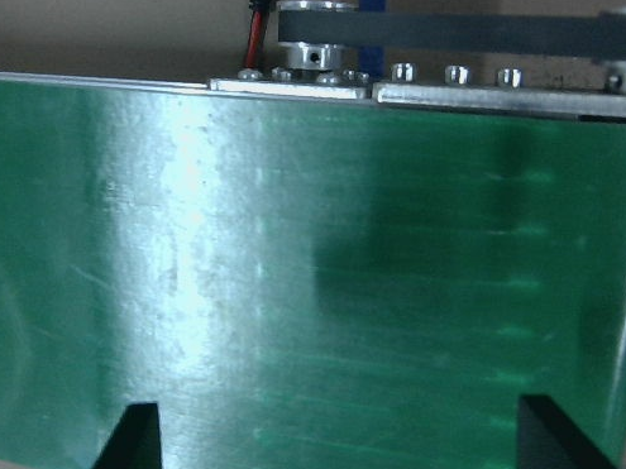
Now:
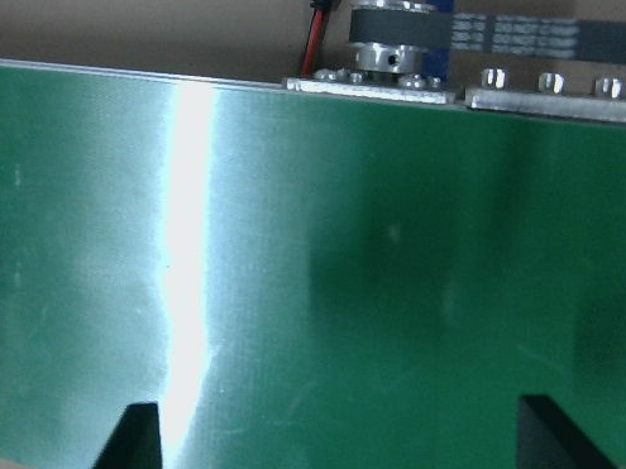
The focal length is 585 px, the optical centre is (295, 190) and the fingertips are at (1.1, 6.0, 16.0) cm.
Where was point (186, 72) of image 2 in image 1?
[134, 76]
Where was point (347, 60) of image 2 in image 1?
[282, 58]
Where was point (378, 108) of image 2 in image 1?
[293, 104]
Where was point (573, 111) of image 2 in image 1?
[471, 102]
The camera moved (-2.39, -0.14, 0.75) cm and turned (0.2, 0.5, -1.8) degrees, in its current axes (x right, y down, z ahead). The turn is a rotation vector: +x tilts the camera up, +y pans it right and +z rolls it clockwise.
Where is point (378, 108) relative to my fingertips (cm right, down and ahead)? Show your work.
Match in image 1: (293, 104)
Lens distortion: small
Corrected for the turn = (293, 104) rotated by (-0.2, -0.5, 1.8) degrees = (291, 106)
Shift in x = 291 - 378 = -87 px
Pixels from centre = 291 - 295 = -4 px
Depth = (focal length · move right - pixels from centre · move ahead) / shift = (585 · (-2.39) - (-4) · 0.75) / (-87) = (-1398.15 - (-3)) / (-87) = -1395.15 / (-87) = 16.0 cm
Right of the camera = (x - centre x) · depth / focal length = (378 - 295) · 16.0 / 585 = 2.3 cm
Down from the camera = (y - centre y) · depth / focal length = (108 - 190) · 16.0 / 585 = -2.2 cm
Offset = (right, down, depth) - fingertips = (2.3, -2.2, 16.0) - (1.1, 6.0, 16.0) = (1.2, -8.2, 0.0) cm
If I closed now, would that point be between the fingertips? no
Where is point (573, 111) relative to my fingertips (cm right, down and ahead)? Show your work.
Match in image 1: (471, 102)
Lens distortion: small
Corrected for the turn = (471, 102) rotated by (-0.2, -0.5, 1.8) degrees = (468, 110)
Shift in x = 468 - 573 = -105 px
Pixels from centre = 468 - 295 = 173 px
Depth = (focal length · move right - pixels from centre · move ahead) / shift = (585 · (-2.39) - 173 · 0.75) / (-105) = (-1398.15 - 129.75) / (-105) = -1527.9 / (-105) = 14.6 cm
Right of the camera = (x - centre x) · depth / focal length = (573 - 295) · 14.6 / 585 = 6.9 cm
Down from the camera = (y - centre y) · depth / focal length = (111 - 190) · 14.6 / 585 = -2.0 cm
Offset = (right, down, depth) - fingertips = (6.9, -2.0, 14.6) - (1.1, 6.0, 16.0) = (5.8, -8.0, -1.4) cm
If I closed now, would that point be between the fingertips? no
